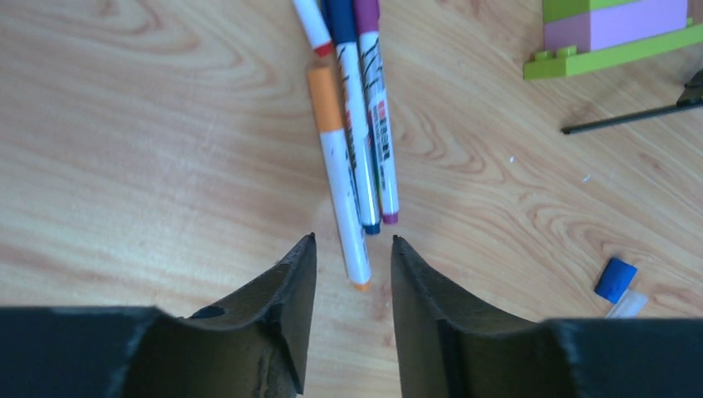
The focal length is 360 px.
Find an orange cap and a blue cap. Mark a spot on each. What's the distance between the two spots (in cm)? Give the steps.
Orange cap: pixel (321, 76), depth ~ 17.1 cm
Blue cap: pixel (618, 274), depth ~ 26.1 cm
Gap in the image plane ~ 23.8 cm
Depth gap = 26.1 - 17.1 = 9.0 cm
Distance = sqrt(gap in the image plane**2 + depth gap**2) = sqrt(23.8**2 + 9.0**2) = 25.4 cm
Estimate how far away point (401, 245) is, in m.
0.133
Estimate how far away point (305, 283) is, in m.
0.109
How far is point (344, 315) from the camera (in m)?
0.219
